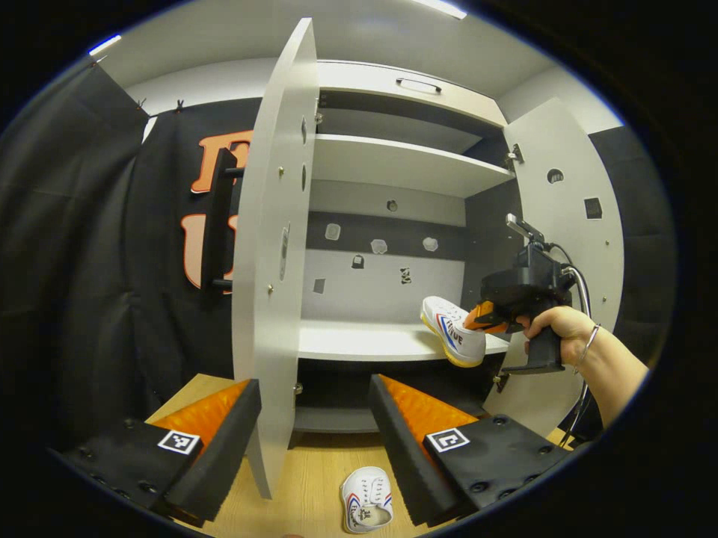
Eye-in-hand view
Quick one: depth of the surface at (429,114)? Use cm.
50.4 centimeters
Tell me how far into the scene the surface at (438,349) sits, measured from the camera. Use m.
0.418 meters
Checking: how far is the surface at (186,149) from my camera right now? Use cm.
68.9 centimeters
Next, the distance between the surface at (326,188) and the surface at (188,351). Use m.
0.819 meters
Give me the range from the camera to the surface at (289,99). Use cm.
15.3 centimeters
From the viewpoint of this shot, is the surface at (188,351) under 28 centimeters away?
no
